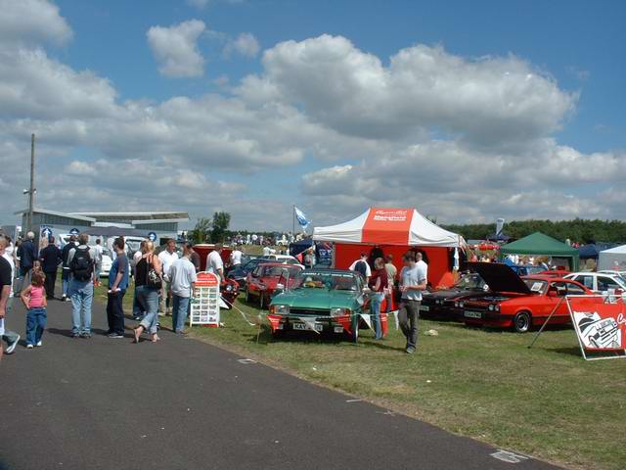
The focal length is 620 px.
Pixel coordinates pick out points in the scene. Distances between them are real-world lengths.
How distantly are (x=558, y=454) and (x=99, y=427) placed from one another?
4.24 metres

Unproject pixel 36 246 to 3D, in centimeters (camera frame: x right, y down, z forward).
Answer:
(-978, 40, 2186)

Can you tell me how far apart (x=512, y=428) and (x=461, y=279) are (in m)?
12.0

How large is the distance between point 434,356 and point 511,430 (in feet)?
14.5

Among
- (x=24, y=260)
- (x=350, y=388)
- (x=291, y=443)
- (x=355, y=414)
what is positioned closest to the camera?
(x=291, y=443)

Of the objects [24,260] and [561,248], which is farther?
[561,248]

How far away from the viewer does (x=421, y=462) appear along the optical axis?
5.13 m

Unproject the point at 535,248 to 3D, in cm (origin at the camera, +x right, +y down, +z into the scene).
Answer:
(996, 59, 2766)

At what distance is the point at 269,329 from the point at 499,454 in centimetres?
837

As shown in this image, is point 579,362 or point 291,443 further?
point 579,362

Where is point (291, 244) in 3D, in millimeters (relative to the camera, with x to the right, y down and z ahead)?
(-1384, 612, 40656)

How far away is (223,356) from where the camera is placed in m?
9.99

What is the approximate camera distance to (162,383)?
7.79 metres

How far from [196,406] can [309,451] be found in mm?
1842

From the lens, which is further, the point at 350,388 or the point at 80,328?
the point at 80,328

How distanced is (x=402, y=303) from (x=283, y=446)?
19.9ft

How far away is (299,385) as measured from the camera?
8.10 meters

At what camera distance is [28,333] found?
32.9ft

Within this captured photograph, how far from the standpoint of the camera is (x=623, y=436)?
243 inches

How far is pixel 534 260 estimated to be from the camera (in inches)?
1614

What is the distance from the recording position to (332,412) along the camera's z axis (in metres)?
6.71

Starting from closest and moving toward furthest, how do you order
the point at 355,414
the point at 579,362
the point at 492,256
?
the point at 355,414
the point at 579,362
the point at 492,256

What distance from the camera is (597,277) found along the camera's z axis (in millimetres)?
20516
